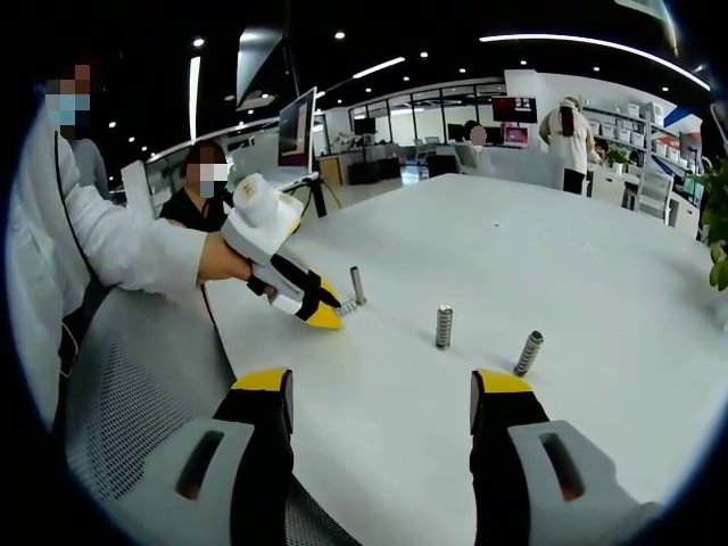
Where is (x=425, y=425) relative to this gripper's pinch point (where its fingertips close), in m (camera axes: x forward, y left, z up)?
(0.052, -0.043, -0.077)

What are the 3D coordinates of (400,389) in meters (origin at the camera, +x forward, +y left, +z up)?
(0.217, -0.028, -0.119)

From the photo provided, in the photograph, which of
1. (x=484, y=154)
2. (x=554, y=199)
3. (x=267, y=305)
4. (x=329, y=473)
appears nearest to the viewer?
(x=329, y=473)

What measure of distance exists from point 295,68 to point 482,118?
526.1 centimetres

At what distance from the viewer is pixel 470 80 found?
3.95 metres

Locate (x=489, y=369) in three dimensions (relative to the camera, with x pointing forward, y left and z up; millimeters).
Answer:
(215, -122, -104)

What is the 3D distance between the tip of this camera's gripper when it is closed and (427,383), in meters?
0.12

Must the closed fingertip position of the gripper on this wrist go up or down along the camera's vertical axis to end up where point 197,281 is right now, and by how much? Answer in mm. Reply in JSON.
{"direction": "up", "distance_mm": 49}

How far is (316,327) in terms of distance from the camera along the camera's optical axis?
0.31 m

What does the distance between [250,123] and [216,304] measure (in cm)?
603.5

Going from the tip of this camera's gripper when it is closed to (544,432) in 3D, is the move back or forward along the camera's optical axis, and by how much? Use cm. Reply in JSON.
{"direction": "back", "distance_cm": 8.1}

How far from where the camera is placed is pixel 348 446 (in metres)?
0.17

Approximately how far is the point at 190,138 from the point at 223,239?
6.08 m

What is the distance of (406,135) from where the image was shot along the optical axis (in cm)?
539.7

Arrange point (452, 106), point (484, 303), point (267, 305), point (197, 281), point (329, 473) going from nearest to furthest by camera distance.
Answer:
point (329, 473), point (197, 281), point (484, 303), point (267, 305), point (452, 106)

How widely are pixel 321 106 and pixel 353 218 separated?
6.14m

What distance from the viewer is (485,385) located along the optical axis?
0.09m

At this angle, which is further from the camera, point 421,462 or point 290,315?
point 290,315

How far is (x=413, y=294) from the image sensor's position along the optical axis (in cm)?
35.0

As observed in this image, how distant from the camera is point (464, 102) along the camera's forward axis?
432.2 centimetres

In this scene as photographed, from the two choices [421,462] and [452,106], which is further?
[452,106]

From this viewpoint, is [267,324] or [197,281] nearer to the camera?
[197,281]

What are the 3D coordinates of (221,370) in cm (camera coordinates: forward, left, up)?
(26.0, 20.6, -13.7)

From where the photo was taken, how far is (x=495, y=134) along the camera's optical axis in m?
3.50

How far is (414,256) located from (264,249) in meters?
0.29

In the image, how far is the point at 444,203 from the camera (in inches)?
28.35

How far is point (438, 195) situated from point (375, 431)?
79.9cm
